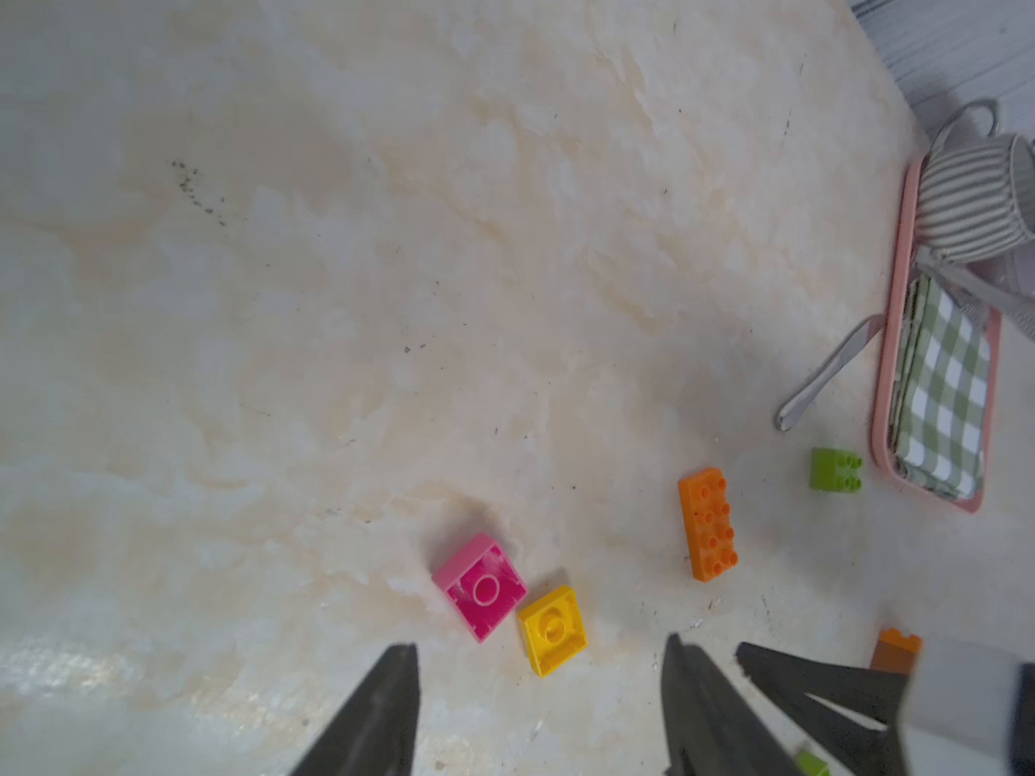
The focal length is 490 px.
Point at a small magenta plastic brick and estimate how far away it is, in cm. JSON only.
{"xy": [481, 584], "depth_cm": 23.4}
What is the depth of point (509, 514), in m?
0.257
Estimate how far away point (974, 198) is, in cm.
42.4
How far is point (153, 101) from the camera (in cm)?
18.5
